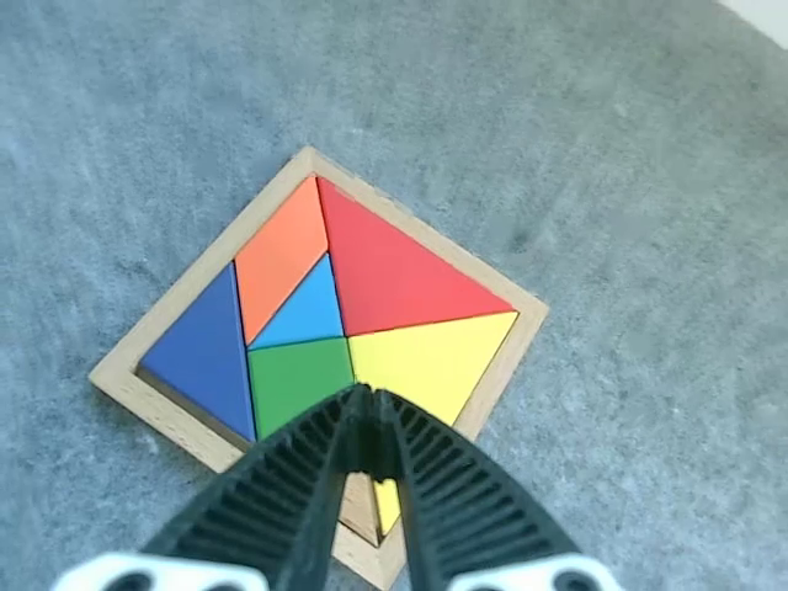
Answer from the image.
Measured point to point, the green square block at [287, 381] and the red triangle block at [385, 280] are 5 cm apart.
